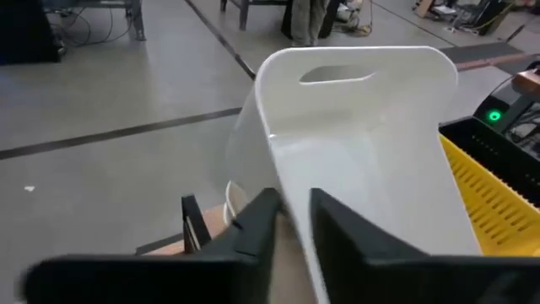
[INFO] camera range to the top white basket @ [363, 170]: 0.21 meters
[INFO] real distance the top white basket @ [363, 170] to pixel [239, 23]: 3.39 meters
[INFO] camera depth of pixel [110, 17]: 2.73 meters
